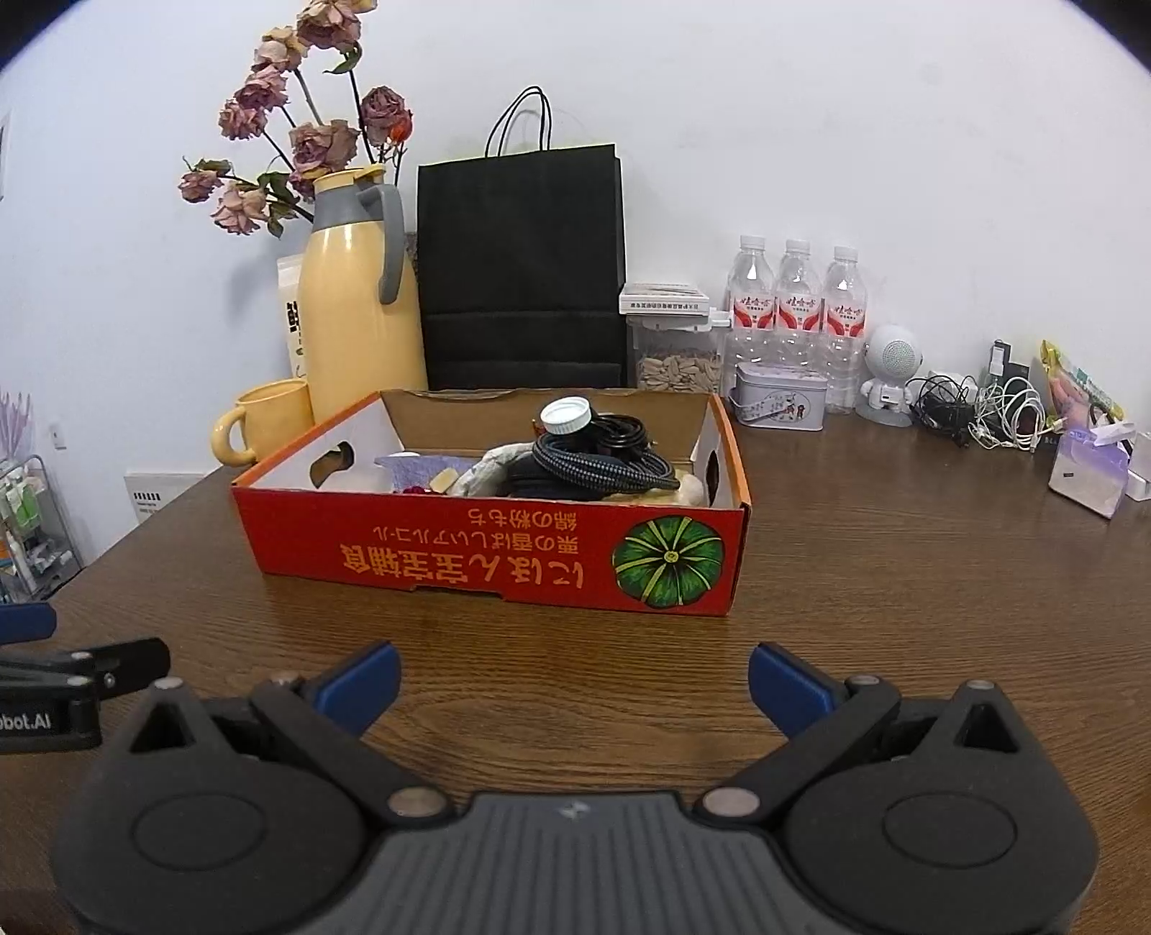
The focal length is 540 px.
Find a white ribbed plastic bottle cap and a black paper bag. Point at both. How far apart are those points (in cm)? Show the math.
White ribbed plastic bottle cap: pixel (569, 413), depth ≈ 31.9 cm
Black paper bag: pixel (521, 238), depth ≈ 56.9 cm
Gap across the image ≈ 27.5 cm
Depth gap = 56.9 - 31.9 = 25.0 cm
Total distance = √(gap across the image² + depth gap²) = √(27.5² + 25.0²) = 37.2 cm
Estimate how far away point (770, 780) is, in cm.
6.1
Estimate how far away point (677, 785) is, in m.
0.200
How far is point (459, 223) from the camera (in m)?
0.573
